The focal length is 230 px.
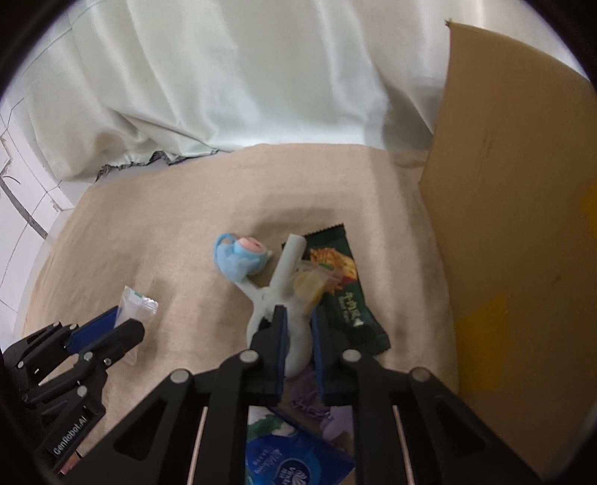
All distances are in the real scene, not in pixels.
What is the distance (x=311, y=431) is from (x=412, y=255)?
0.144 meters

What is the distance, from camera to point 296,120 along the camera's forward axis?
267 mm

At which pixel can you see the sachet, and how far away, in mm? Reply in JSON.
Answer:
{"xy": [136, 301], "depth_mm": 132}

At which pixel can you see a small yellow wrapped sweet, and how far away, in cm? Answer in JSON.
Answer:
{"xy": [310, 285], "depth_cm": 13.5}

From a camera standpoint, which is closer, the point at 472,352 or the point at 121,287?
the point at 472,352

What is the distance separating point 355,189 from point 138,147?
14.97 inches

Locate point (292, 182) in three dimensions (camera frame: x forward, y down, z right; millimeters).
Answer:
(225, -72, -7)

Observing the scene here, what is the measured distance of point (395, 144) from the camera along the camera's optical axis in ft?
0.840

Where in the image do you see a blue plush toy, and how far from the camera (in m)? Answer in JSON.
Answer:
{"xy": [241, 261], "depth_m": 0.149}

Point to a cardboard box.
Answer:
[515, 224]

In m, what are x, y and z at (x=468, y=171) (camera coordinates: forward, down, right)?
(0.106, -0.051, 0.105)

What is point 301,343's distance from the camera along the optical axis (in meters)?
0.124

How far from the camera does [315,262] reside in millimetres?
153

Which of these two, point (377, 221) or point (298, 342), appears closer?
point (298, 342)

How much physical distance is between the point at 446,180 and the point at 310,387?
174 mm

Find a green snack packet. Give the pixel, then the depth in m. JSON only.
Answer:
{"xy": [347, 299], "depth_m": 0.138}

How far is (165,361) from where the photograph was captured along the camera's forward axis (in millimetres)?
140

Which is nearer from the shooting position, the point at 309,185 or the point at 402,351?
the point at 402,351

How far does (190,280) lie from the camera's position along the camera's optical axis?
17.7 cm

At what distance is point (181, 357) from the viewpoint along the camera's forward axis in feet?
0.465

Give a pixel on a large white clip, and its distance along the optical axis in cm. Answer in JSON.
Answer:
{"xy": [278, 284], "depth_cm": 14.0}

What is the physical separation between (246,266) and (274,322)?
59mm

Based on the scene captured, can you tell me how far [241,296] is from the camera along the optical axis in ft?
0.542
